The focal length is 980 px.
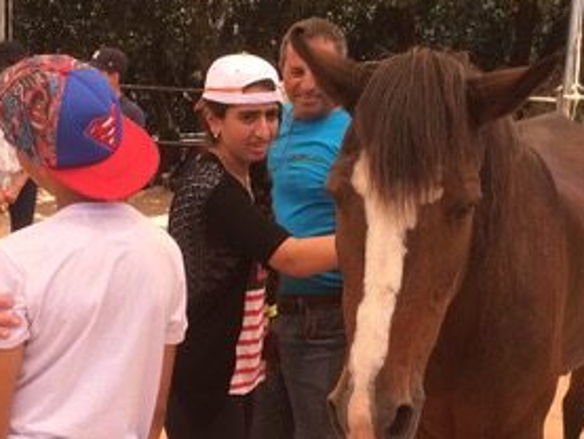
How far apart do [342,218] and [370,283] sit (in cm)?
23

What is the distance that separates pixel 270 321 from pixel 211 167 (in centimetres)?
85

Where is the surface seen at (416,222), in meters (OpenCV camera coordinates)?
(0.26, 0.01, 2.04)

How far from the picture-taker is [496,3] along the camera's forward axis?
55.3ft

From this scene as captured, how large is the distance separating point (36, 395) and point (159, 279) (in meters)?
0.29

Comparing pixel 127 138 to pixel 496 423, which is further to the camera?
pixel 496 423

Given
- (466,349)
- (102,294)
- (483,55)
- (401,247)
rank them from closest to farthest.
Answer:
(102,294) → (401,247) → (466,349) → (483,55)

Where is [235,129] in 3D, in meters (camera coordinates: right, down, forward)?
(-0.15, -0.24, 2.60)

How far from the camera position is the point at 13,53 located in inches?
235

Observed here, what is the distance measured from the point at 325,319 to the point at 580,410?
174 cm

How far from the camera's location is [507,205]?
8.09 feet

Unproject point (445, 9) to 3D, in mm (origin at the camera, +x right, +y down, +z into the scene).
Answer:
(2707, -3677, 17208)

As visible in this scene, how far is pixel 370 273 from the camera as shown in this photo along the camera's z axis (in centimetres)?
202

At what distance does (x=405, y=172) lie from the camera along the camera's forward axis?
6.69 feet

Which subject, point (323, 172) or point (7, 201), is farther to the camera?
point (7, 201)

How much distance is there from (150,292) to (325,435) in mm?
1562

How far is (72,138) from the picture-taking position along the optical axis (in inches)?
65.6

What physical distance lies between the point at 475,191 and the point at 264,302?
1045 mm

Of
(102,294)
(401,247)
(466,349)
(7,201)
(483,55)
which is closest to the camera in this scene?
(102,294)

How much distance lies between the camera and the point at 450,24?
17.5 meters

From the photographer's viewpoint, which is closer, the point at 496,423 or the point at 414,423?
the point at 414,423

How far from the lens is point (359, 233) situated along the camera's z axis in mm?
2119

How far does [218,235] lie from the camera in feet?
8.45
